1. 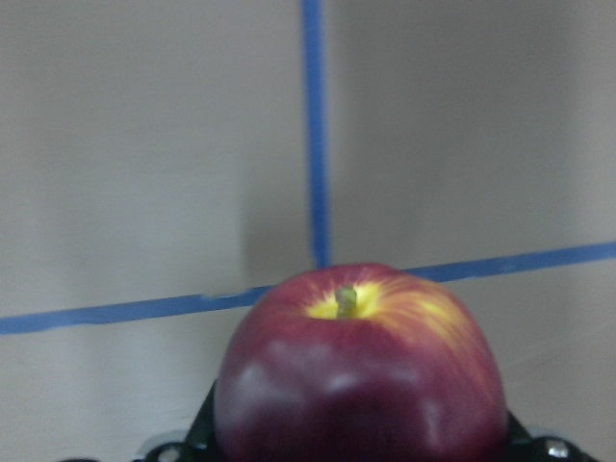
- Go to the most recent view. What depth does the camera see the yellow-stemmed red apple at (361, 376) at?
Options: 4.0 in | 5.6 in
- 5.6 in
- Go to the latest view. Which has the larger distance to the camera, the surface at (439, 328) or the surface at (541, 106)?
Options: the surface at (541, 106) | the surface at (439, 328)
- the surface at (541, 106)
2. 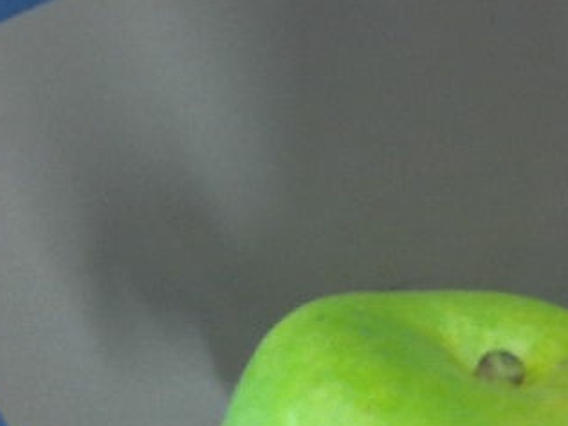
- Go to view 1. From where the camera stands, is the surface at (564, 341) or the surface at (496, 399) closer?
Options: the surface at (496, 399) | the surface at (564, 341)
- the surface at (496, 399)
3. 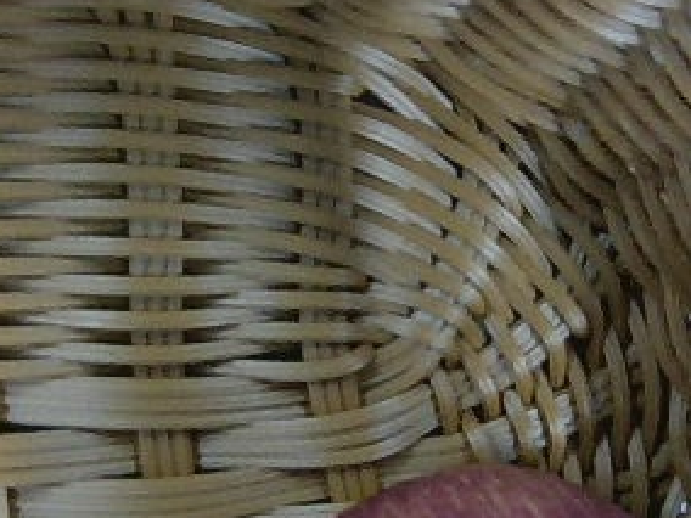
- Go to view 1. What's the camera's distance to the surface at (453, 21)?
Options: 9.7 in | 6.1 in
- 9.7 in
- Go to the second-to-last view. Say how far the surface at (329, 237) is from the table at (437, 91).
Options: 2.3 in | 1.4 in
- 1.4 in
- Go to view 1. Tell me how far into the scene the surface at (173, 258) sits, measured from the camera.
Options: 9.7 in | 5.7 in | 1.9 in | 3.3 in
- 9.7 in
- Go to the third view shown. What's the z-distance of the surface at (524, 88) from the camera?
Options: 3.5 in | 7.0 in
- 7.0 in
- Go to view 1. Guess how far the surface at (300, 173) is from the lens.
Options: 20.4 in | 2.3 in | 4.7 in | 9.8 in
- 9.8 in
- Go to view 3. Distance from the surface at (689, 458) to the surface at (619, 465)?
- 0.5 in
